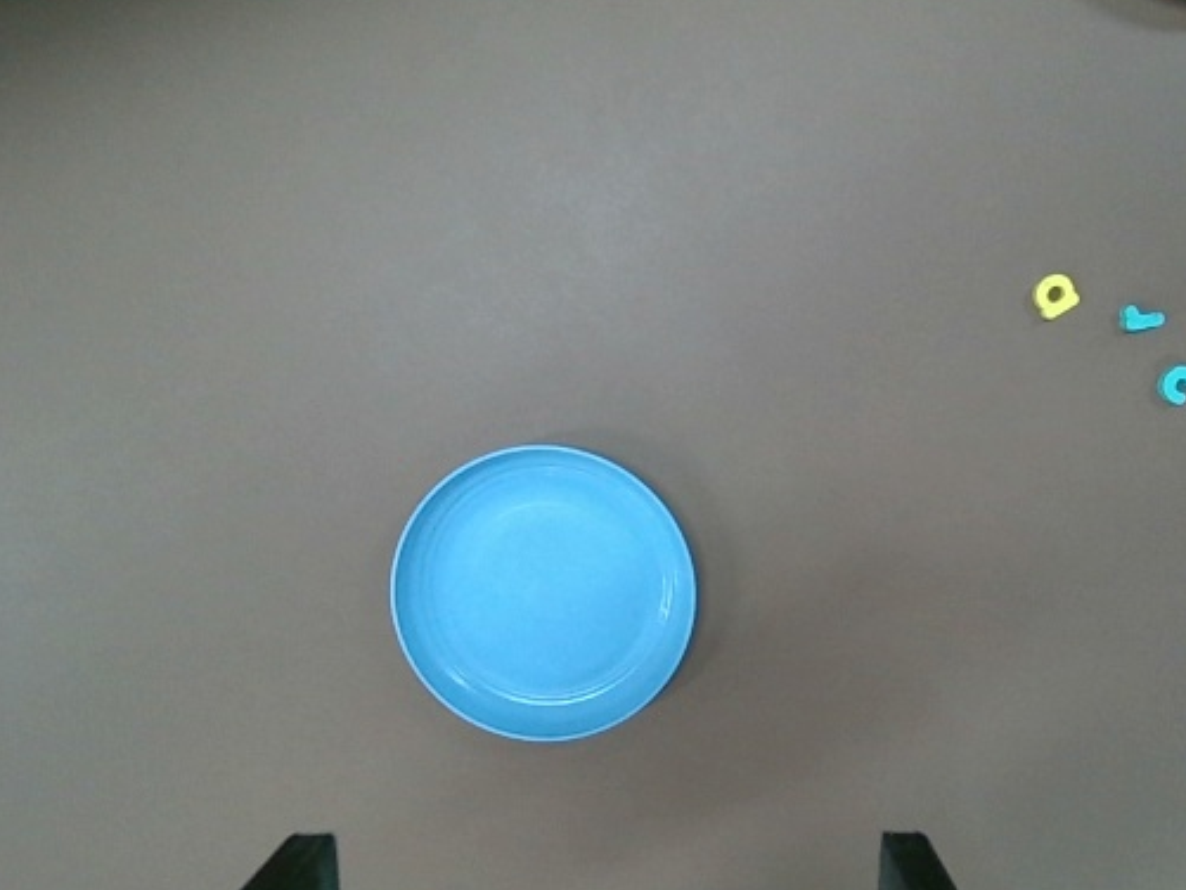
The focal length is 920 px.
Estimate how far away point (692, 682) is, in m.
0.631
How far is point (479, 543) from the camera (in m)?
0.608
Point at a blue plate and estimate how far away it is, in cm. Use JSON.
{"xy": [545, 571], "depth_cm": 61.1}
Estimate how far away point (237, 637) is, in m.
0.621
